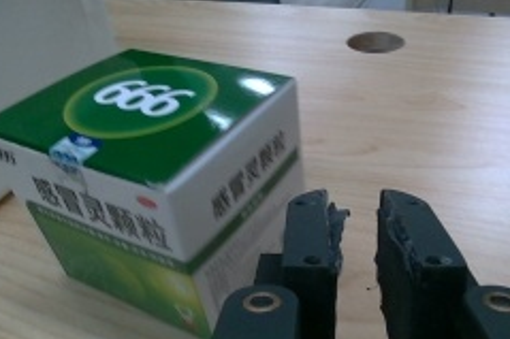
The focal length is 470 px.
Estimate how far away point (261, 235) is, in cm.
18.1
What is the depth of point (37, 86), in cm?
24.2
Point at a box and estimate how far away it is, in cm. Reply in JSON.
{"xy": [146, 152], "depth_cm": 13.8}
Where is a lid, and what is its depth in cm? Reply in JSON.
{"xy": [137, 114], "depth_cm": 15.6}
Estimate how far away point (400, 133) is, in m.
0.282
